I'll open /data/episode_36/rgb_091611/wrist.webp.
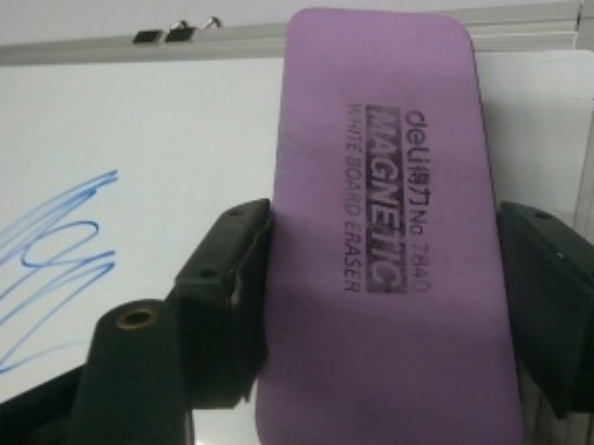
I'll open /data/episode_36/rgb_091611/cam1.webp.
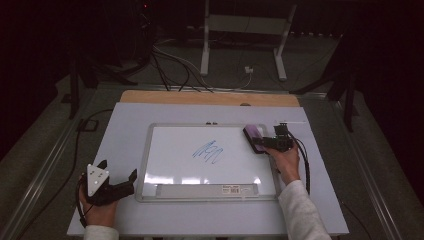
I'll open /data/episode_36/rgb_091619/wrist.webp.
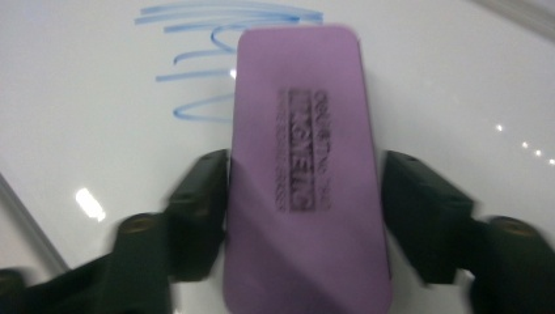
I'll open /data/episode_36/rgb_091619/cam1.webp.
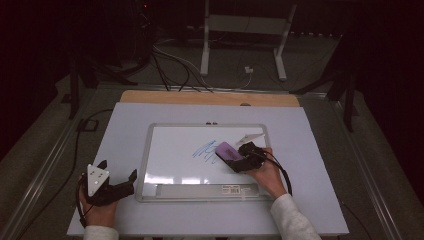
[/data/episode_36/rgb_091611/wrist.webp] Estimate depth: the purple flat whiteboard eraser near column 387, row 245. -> 8.8cm
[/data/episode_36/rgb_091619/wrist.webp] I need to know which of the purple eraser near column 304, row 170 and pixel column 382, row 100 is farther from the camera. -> Pixel column 382, row 100
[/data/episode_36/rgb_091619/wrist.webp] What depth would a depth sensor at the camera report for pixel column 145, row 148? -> 13.5cm
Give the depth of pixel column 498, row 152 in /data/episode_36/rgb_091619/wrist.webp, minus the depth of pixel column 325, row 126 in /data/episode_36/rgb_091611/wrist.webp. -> 2.9cm
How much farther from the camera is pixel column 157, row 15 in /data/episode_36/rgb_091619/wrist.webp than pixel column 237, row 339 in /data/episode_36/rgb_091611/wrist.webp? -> 9.2cm
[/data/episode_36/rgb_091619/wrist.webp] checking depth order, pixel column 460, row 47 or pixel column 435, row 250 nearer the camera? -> Pixel column 435, row 250
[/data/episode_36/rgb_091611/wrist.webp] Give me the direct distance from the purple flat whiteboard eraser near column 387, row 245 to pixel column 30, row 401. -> 6.1cm
